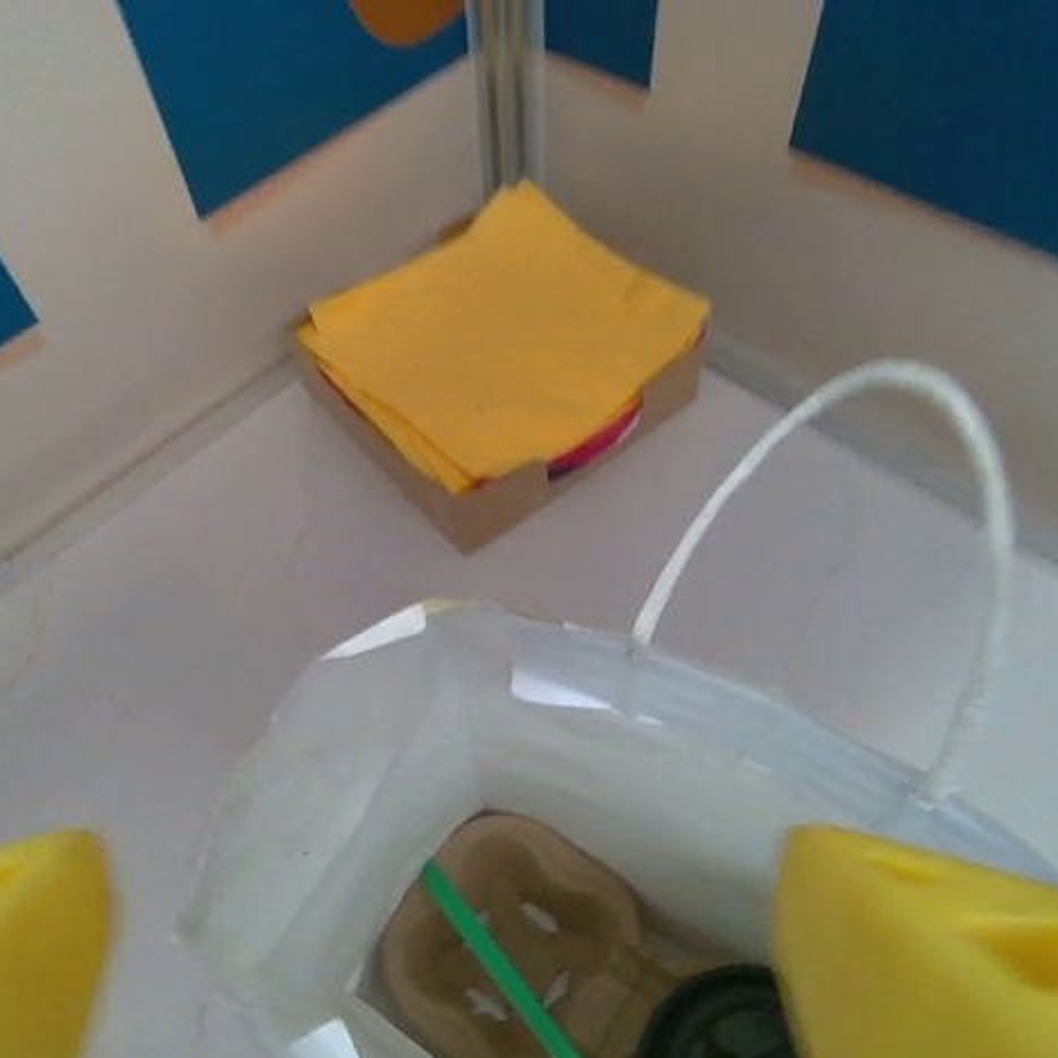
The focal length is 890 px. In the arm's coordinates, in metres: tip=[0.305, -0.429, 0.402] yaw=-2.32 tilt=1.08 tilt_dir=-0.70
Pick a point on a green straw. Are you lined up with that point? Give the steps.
Green straw: pixel (499, 979)
Going straight down, the gripper lands: below the picture
Gap right in the picture ≈ -0.005 m
Gap up in the picture ≈ 0.039 m
Picture right, in the arm's axes = (cos(yaw), sin(yaw)) = (cos(-2.32), sin(-2.32)) = (-0.681, -0.732)
Picture up, in the arm's axes = (-sin(yaw), cos(yaw)) = (0.732, -0.681)
Move = gap right × picture right + gap up × picture up = -0.005 × (-0.681, -0.732) + 0.039 × (0.732, -0.681) = (0.032, -0.023) m
New position = tip + move = (0.305, -0.429) + (0.032, -0.023) = (0.337, -0.452) m
Length of the move = √(0.032² + (-0.023)²) = 0.039 m
Lined up (within 0.02 m)? 0.039 ≥ 0.02, so no
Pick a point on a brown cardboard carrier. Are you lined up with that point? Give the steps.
Brown cardboard carrier: pixel (544, 925)
Going straight down, the gripper lands: below the picture
Gap right in the picture ≈ 0.016 m
Gap up in the picture ≈ 0.079 m
Picture right, in the arm's axes = (cos(yaw), sin(yaw)) = (cos(-2.32), sin(-2.32)) = (-0.681, -0.732)
Picture up, in the arm's axes = (-sin(yaw), cos(yaw)) = (0.732, -0.681)
Move = gap right × picture right + gap up × picture up = 0.016 × (-0.681, -0.732) + 0.079 × (0.732, -0.681) = (0.047, -0.066) m
New position = tip + move = (0.305, -0.429) + (0.047, -0.066) = (0.352, -0.495) m
Length of the move = √(0.047² + (-0.066)²) = 0.081 m
Lined up (within 0.02 m)? 0.081 ≥ 0.02, so no
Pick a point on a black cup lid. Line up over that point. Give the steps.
Black cup lid: pixel (739, 1047)
Going straight down, the gripper lands: below the picture
Gap right in the picture ≈ 0.077 m
Gap up in the picture ≈ 0.010 m
Picture right, in the arm's axes = (cos(yaw), sin(yaw)) = (cos(-2.32), sin(-2.32)) = (-0.681, -0.732)
Picture up, in the arm's axes = (-sin(yaw), cos(yaw)) = (0.732, -0.681)
Move = gap right × picture right + gap up × picture up = 0.077 × (-0.681, -0.732) + 0.010 × (0.732, -0.681) = (-0.045, -0.063) m
New position = tip + move = (0.305, -0.429) + (-0.045, -0.063) = (0.260, -0.492) m
Length of the move = √((-0.045)² + (-0.063)²) = 0.077 m
Lined up to begin with (within 0.02 m)? 0.077 ≥ 0.02, so no
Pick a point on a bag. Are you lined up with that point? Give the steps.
Bag: pixel (359, 782)
Going straight down, the gripper lands: below the picture
Gap right in the picture ≈ -0.042 m
Gap up in the picture ≈ 0.076 m
Picture right, in the arm's axes = (cos(yaw), sin(yaw)) = (cos(-2.32), sin(-2.32)) = (-0.681, -0.732)
Picture up, in the arm's axes = (-sin(yaw), cos(yaw)) = (0.732, -0.681)
Move = gap right × picture right + gap up × picture up = -0.042 × (-0.681, -0.732) + 0.076 × (0.732, -0.681) = (0.084, -0.021) m
New position = tip + move = (0.305, -0.429) + (0.084, -0.021) = (0.389, -0.450) m
Length of the move = √(0.084² + (-0.021)²) = 0.087 m
Lined up (within 0.02 m)? 0.087 ≥ 0.02, so no
